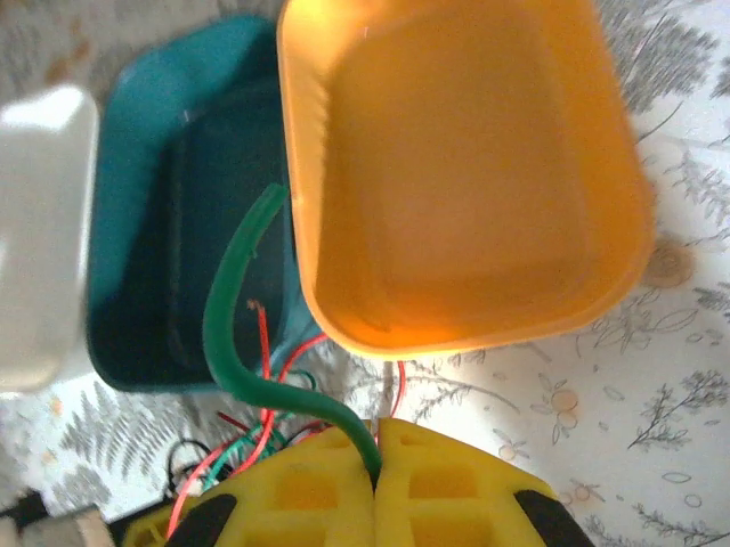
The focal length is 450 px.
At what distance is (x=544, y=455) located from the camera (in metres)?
0.237

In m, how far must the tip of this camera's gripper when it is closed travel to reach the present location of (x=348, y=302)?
0.167

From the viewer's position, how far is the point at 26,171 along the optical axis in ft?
1.511

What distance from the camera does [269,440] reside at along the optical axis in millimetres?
295

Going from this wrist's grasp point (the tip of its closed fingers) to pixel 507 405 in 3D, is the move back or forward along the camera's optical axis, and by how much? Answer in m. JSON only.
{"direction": "forward", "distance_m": 0.155}

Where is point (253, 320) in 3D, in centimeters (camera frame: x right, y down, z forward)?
(-8.2, 3.4, 32.1)

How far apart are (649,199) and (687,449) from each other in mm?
127

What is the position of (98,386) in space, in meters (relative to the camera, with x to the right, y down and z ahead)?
(-0.230, 0.097, 0.376)

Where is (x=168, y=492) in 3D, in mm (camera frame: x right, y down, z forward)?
(-149, 164, 329)

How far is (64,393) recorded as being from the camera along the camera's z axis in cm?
39.2

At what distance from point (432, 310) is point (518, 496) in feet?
0.691

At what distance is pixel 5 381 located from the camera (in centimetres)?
35.4

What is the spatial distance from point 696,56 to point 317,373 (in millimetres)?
287

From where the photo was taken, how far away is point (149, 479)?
0.339 metres

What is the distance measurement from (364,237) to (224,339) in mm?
233

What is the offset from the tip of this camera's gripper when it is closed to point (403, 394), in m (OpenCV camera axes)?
(0.020, 0.039, 0.179)

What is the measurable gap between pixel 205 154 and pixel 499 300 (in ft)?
0.862

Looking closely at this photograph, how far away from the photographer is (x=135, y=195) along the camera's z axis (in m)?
0.345

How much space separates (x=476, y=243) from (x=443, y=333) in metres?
0.057

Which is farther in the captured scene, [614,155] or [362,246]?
[362,246]

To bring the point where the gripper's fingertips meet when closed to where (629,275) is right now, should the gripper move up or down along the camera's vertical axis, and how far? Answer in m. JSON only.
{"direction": "up", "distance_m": 0.035}

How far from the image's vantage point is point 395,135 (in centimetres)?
29.9

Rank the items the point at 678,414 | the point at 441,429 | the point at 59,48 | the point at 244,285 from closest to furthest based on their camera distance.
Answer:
the point at 678,414
the point at 441,429
the point at 244,285
the point at 59,48

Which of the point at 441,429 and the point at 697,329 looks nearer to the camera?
the point at 697,329

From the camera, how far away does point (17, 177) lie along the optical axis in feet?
1.518

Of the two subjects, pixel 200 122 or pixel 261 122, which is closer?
pixel 261 122

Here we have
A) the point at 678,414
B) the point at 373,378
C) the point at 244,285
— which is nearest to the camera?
the point at 678,414
